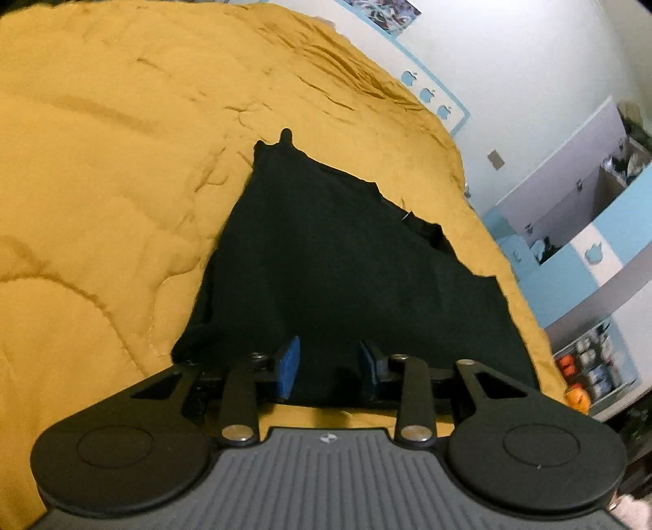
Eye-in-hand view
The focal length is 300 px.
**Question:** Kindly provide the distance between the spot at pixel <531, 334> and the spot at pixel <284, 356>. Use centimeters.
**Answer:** ~79.1cm

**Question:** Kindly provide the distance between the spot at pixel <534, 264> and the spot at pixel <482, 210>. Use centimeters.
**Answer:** ~75.2cm

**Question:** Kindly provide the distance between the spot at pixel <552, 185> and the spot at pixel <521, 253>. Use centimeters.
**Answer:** ~55.3cm

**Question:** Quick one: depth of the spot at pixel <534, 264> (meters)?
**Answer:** ~1.695m

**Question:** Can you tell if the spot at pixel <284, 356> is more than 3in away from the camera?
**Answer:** Yes

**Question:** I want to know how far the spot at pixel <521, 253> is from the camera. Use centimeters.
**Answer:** ~181.9cm

